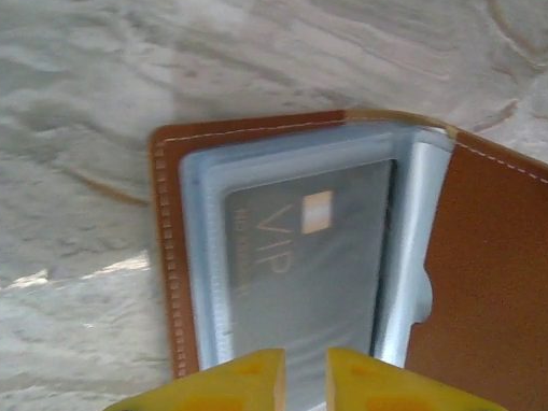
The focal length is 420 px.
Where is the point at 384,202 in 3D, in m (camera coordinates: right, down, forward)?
(0.032, -0.001, 0.121)

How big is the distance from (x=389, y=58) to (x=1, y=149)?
10.4 centimetres

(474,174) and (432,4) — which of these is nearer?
(474,174)

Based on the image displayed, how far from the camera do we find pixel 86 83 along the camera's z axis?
9.5 cm

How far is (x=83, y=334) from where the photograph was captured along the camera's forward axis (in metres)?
0.115

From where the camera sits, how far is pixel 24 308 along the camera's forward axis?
0.106 metres

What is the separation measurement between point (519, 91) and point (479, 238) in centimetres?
8.5

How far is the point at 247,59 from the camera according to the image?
0.108m

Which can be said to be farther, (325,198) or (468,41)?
(468,41)

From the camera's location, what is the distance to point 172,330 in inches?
4.95

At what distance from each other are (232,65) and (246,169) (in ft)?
0.092

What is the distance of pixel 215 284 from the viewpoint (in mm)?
106

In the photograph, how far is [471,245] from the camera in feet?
0.352

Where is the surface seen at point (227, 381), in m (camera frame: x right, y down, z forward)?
(-0.008, 0.031, 0.074)

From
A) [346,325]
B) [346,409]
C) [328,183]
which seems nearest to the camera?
[346,409]

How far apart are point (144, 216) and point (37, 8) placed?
51 millimetres

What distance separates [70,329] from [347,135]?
0.090 m

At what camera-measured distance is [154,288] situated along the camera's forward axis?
4.72 inches

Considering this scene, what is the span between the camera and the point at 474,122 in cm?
15.2

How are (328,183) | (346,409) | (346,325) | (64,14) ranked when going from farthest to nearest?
1. (346,325)
2. (328,183)
3. (64,14)
4. (346,409)

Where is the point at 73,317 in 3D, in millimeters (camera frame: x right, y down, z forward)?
(-52, 29, 113)
